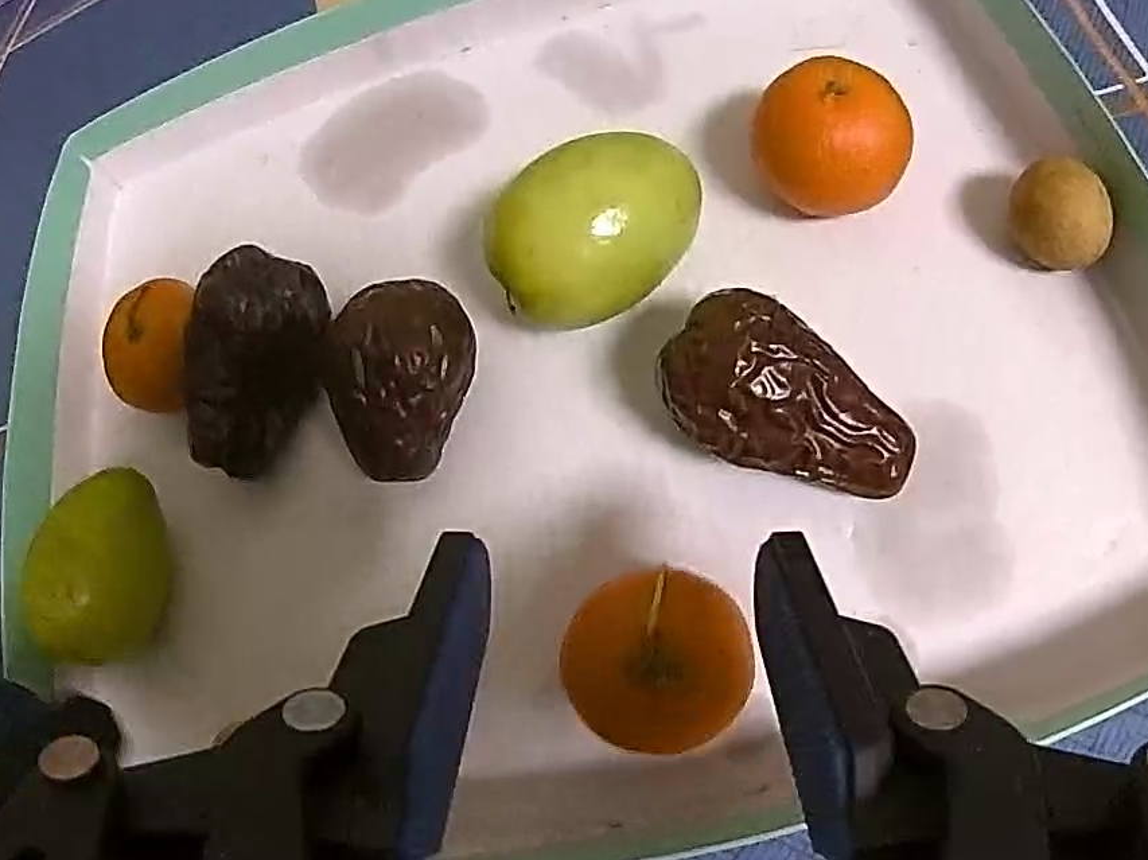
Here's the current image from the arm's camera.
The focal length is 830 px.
Query: Which is the smaller object in reality, the small tan round fruit at 1057,205 or the green apple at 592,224?
Result: small tan round fruit
Query: To bring the green apple to the orange at 832,125, should the robot move it toward the left or the right side of the image?
Result: right
Query: Consider the tray at 1093,526. Is the green apple to its right or its left in the image?
Result: left
Query: On screen, relative to the orange at 832,125, is the tray at 1093,526 up or down?
Result: down
